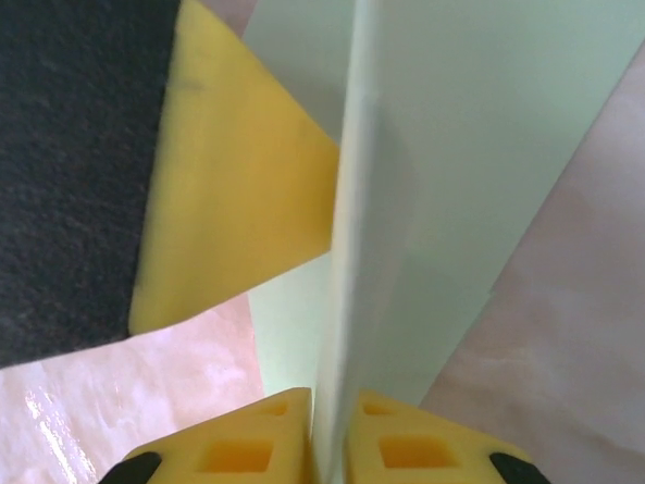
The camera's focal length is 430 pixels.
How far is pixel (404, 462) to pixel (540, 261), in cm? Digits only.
4.9

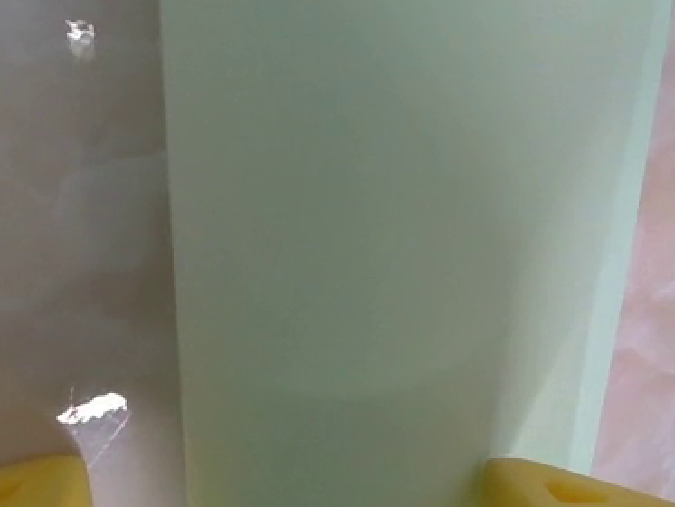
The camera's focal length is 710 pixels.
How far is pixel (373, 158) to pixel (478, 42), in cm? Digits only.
2.1

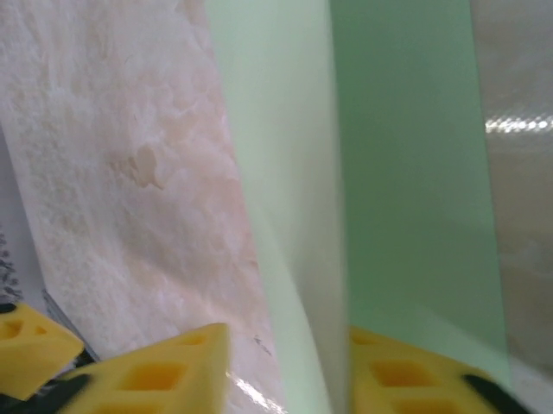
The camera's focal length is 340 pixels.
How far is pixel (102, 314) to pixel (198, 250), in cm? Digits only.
25.7

